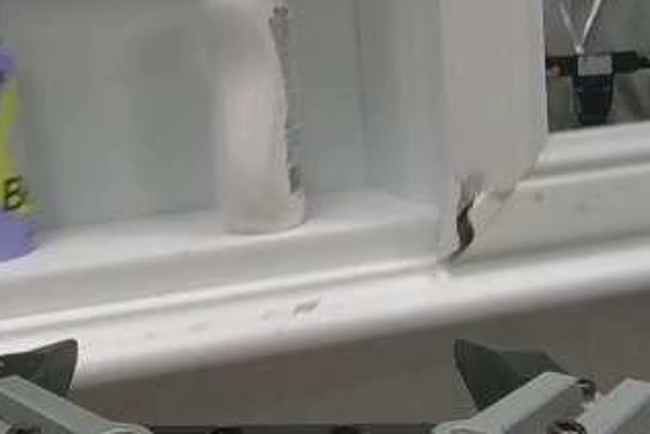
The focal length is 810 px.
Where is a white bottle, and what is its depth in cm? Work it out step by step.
Pixel: (247, 15)
Opposite edges: (212, 68), (289, 61)
Size in the image = sqrt((289 - 212)^2 + (68 - 61)^2) = 77 px
Physical size ≈ 3.4 cm
Depth = focal length * physical size / size in the image = 810 * 3.4 / 77 = 35.8 cm
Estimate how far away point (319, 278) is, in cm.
34.3
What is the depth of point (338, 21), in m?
0.433
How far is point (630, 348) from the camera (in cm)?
49.8
